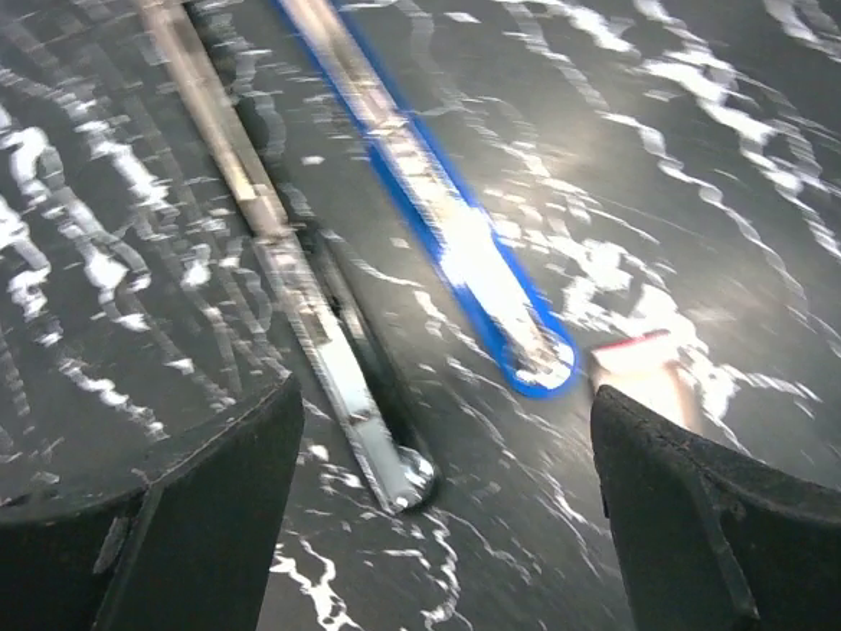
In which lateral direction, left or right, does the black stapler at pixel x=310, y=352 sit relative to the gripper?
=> left
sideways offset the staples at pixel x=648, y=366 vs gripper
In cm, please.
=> 9.9 to the right
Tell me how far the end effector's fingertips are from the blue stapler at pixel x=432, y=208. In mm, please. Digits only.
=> 127
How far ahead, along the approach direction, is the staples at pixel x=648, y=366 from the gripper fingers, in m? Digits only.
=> 0.082
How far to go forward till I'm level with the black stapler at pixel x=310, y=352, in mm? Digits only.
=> 74
